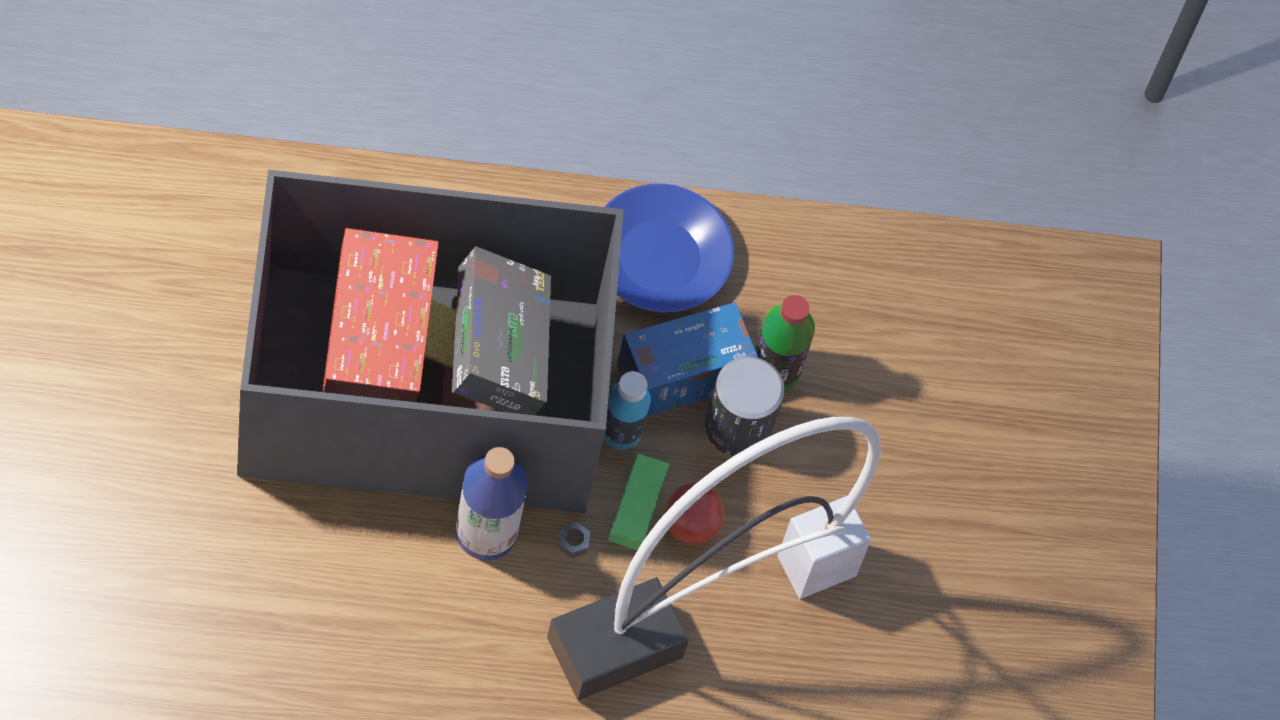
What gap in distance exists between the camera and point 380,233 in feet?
13.789

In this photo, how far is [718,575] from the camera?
4062 mm

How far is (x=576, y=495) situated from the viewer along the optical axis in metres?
4.261

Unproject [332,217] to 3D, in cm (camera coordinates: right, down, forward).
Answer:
(-33.2, -15.4, 426.7)

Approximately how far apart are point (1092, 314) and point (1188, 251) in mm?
1094

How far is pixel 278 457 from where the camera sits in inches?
166.40

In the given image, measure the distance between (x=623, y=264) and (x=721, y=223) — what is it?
12.0 cm

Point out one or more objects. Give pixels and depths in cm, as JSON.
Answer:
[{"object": "box", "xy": [685, 355], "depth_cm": 431.1}, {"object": "block", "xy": [638, 501], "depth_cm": 428.8}]

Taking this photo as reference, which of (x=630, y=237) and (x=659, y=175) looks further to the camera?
(x=659, y=175)

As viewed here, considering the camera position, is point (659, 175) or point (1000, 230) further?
point (659, 175)

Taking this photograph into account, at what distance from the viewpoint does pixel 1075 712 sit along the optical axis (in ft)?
13.988

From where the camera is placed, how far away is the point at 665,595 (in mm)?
4210

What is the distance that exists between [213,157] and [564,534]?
1.969ft

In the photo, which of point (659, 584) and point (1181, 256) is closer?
point (659, 584)

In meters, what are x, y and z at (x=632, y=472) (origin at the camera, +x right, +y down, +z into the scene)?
(-0.008, 0.122, 4.302)

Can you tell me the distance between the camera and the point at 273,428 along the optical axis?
163.80 inches

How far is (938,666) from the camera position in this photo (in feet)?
14.008

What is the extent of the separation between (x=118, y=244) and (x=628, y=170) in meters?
1.253
